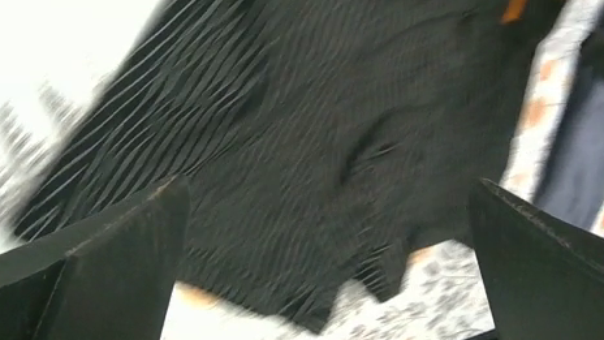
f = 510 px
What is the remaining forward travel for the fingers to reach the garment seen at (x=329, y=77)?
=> 12.1 centimeters
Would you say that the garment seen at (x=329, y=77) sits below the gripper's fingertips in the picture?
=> no
